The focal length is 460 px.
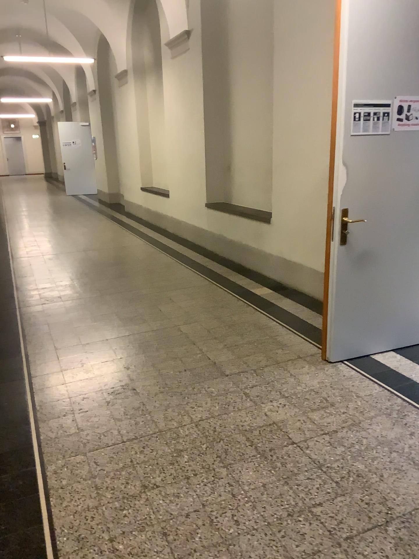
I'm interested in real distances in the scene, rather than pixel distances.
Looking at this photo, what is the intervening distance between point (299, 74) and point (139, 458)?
3.68 meters

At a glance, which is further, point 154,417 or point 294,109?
point 294,109

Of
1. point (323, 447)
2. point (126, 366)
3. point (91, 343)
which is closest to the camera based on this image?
point (323, 447)

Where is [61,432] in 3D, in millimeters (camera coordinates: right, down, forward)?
(-803, 865, 2529)

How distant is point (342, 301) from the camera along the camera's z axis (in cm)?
313

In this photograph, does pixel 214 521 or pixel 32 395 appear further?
pixel 32 395

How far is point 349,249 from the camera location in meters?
3.05

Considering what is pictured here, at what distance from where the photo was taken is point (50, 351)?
3.52m

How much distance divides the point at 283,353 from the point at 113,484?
5.46 ft

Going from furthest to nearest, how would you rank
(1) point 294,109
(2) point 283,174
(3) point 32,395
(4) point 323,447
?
(2) point 283,174 → (1) point 294,109 → (3) point 32,395 → (4) point 323,447

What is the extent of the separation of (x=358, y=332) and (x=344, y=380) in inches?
17.0

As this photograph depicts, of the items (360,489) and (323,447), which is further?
(323,447)

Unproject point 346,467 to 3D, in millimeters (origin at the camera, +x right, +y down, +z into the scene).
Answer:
(656, 919, 2203)

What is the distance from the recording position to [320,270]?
4.39 m

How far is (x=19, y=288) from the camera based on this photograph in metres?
4.85

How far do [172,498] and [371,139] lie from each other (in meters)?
2.38

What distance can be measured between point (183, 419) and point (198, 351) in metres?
0.90

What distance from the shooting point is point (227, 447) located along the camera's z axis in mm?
2381

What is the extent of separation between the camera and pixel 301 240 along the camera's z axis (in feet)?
15.4

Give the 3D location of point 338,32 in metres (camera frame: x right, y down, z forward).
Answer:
(0.76, -1.41, 2.72)

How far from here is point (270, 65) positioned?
4902 millimetres

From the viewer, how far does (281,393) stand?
2.89 m

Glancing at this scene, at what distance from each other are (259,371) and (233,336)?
0.63 metres
